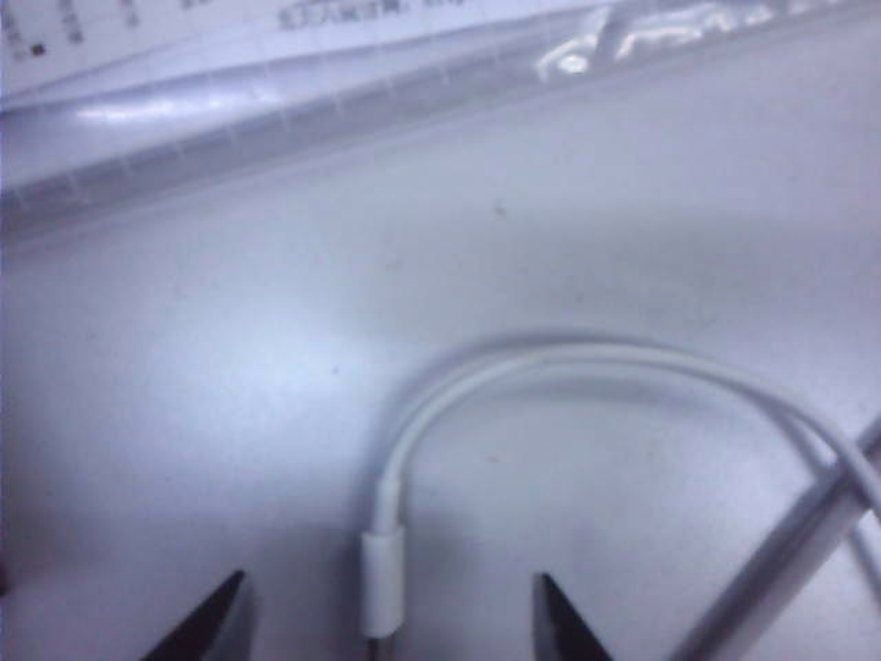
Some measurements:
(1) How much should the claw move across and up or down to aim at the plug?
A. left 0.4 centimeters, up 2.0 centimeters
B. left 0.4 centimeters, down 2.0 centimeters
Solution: B
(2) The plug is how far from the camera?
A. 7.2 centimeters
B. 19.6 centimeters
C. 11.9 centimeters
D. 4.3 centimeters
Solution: C
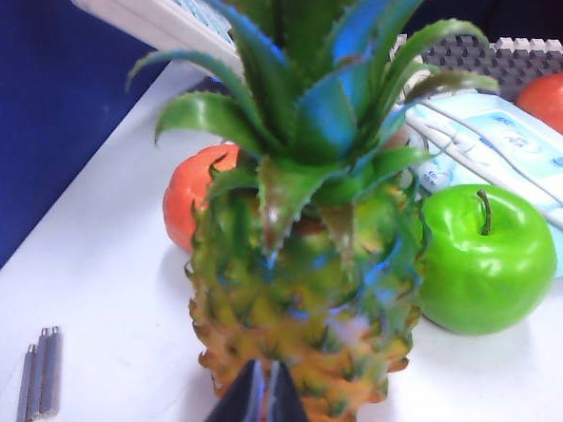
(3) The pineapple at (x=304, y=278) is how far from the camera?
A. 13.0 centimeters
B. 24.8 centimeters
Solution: A
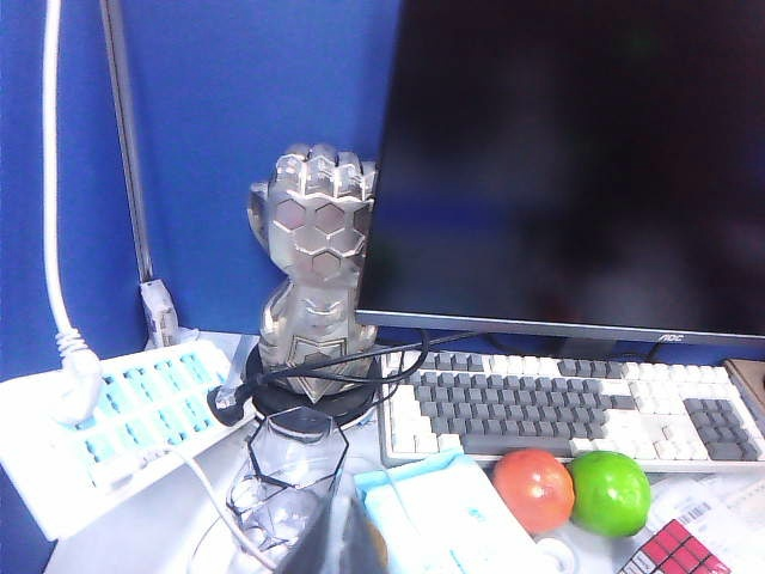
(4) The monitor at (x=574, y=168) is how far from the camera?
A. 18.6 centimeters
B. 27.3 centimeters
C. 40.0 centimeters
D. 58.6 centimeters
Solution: C
